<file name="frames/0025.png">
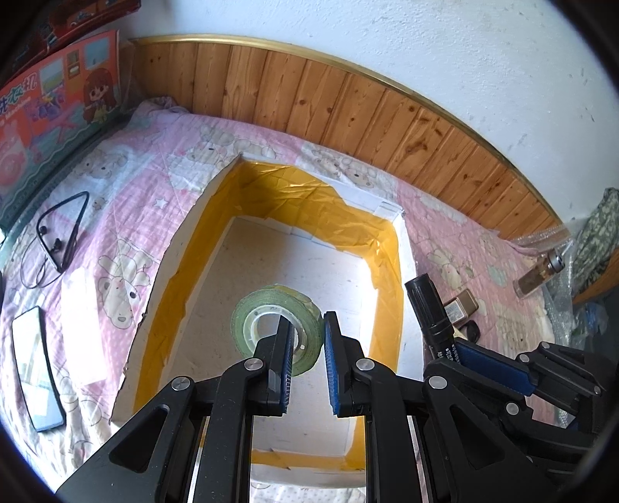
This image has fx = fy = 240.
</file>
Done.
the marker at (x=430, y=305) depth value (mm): 97
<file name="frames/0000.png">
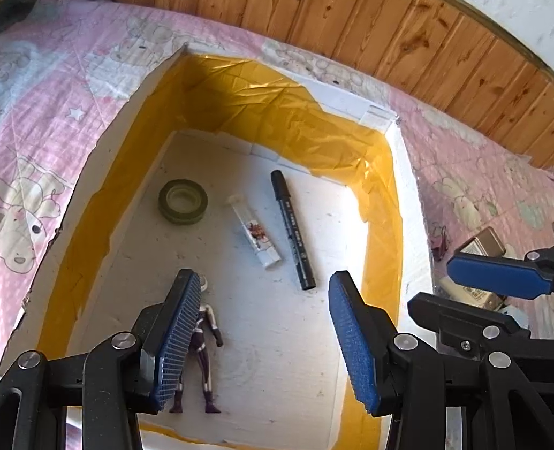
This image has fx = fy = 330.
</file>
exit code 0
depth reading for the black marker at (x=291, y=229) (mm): 320
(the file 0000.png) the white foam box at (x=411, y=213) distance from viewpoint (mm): 242
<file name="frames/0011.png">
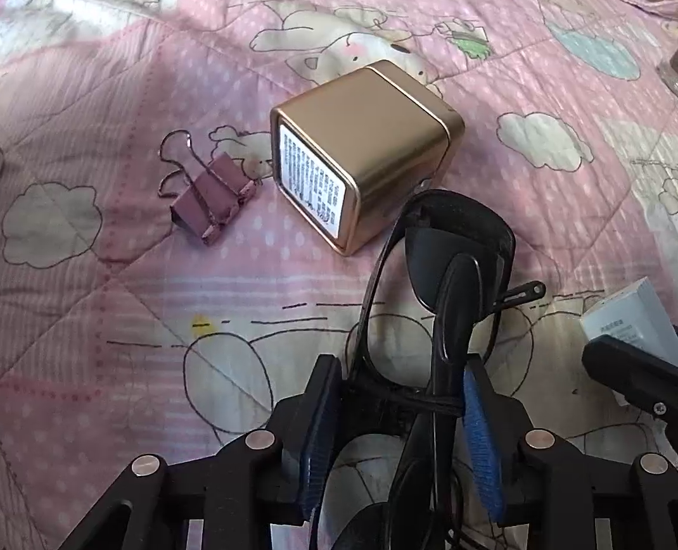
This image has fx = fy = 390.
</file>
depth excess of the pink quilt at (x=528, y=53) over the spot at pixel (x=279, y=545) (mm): 119
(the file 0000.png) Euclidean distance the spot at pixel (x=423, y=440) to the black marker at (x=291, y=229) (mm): 273
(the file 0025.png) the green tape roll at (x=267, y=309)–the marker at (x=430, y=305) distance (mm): 76
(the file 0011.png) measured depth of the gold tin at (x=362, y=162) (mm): 111
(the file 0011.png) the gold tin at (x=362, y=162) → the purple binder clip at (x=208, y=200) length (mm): 65
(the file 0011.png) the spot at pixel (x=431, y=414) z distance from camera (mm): 103
